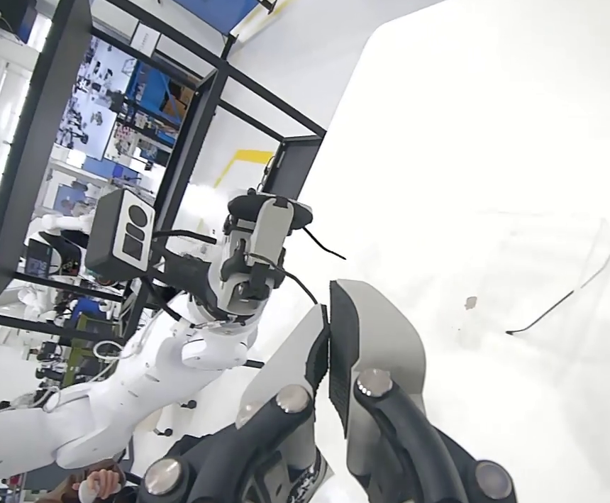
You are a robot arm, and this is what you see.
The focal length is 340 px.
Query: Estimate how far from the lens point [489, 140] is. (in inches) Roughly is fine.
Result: 13 inches
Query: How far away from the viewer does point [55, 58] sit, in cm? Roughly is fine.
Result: 73 centimeters
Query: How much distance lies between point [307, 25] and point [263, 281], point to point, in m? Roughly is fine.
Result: 2.94 meters
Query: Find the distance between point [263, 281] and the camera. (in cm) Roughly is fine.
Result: 26 centimeters
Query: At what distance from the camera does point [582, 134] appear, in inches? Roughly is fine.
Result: 10 inches
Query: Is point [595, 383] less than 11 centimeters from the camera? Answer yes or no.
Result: No
